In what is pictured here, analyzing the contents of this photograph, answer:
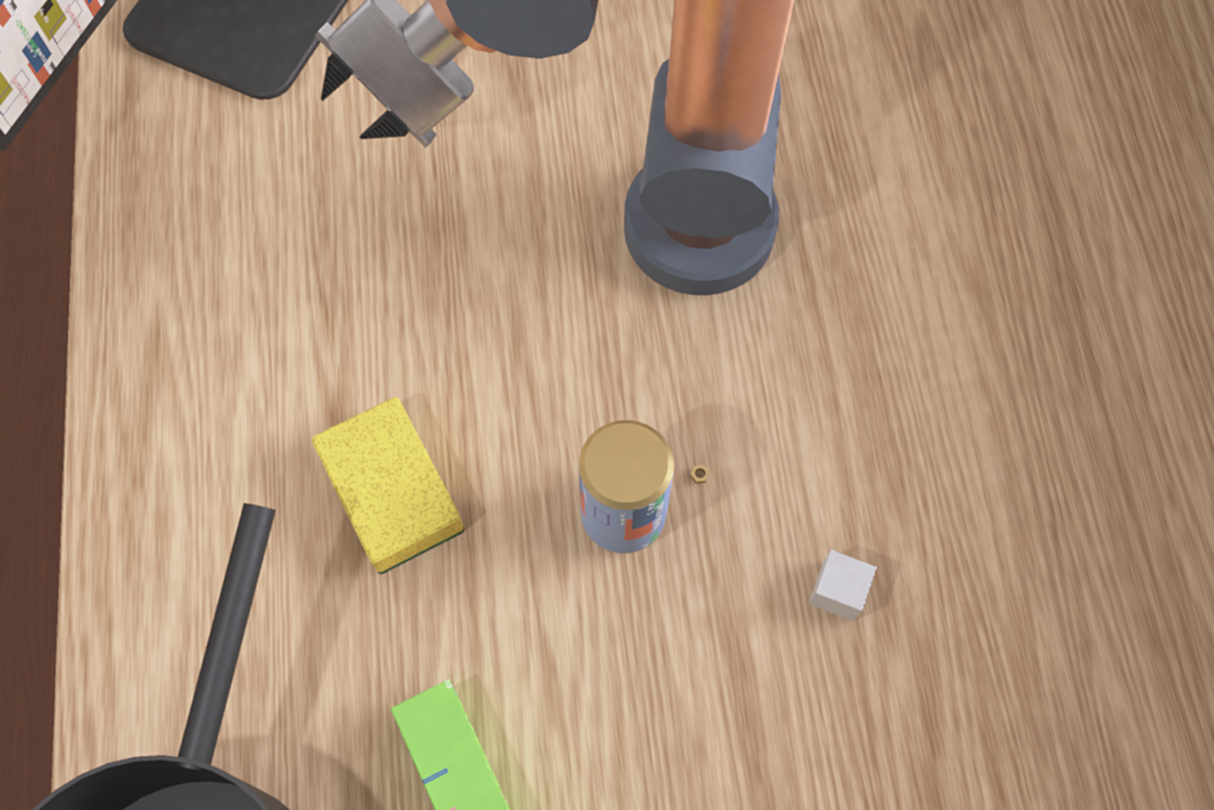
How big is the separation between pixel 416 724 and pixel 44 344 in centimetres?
111.9

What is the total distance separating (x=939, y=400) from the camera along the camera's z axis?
1.04 m

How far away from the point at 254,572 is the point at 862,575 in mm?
433

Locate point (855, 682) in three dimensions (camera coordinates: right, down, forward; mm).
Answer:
(184, 206, 953)

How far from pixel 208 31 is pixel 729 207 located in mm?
529

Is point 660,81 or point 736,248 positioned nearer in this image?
point 660,81

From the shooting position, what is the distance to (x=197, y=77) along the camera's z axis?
45.23 inches

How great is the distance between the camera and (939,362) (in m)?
1.05

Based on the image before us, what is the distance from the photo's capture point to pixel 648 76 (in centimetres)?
115.2

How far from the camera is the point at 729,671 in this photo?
3.134 ft

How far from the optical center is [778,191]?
1.11 meters

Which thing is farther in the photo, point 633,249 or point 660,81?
point 633,249

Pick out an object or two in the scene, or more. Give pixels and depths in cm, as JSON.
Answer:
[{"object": "sponge", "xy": [388, 485], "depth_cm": 96.9}]

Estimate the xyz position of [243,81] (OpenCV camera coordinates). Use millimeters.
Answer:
(-322, -287, 1136)

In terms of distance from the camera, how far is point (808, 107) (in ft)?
3.74

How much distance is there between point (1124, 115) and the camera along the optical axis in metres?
1.14

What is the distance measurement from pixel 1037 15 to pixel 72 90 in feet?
4.63

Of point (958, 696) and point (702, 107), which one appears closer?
point (702, 107)
